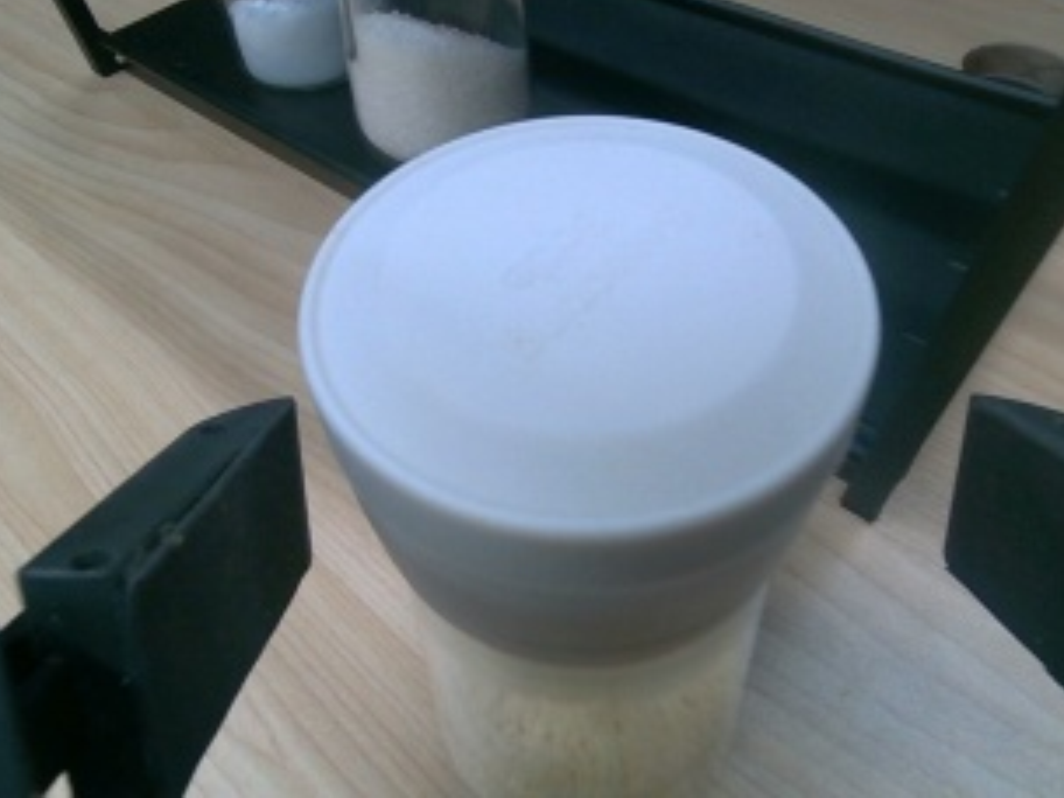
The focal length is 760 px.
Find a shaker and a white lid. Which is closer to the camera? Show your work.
Shaker: at (435, 36), depth ≈ 22.2 cm
White lid: at (593, 302), depth ≈ 6.8 cm
Compare the depths: 6.8 < 22.2
Closer to the camera: white lid
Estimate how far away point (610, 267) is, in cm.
7.1
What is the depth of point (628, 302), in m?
0.068
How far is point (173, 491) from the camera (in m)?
0.071
